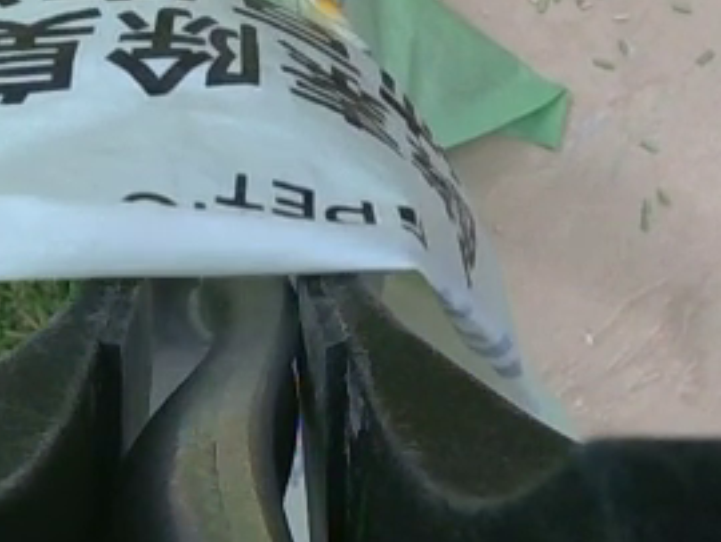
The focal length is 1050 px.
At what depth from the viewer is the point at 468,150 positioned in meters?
0.34

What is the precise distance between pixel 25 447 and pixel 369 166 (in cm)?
8.0

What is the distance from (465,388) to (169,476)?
0.03 metres

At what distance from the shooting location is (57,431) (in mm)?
81

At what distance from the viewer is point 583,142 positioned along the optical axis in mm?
332

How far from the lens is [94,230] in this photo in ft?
0.41

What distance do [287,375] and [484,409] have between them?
0.03 m

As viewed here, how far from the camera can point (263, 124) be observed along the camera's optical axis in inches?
5.79

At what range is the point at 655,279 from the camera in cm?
33.4

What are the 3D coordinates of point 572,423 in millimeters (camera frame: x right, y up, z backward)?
(64, -45, -337)

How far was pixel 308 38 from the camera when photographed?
17.3 centimetres

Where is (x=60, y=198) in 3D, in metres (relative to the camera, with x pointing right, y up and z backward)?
(-0.037, 0.009, -0.127)

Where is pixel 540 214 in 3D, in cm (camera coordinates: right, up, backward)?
(5.5, 1.8, -33.6)

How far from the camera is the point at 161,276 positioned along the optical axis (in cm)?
12.5

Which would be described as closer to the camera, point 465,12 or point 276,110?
point 276,110

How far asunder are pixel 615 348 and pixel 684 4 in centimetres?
10.7

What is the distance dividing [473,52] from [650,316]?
0.318 feet

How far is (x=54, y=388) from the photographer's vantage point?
9.3 centimetres

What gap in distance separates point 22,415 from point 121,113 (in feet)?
0.21
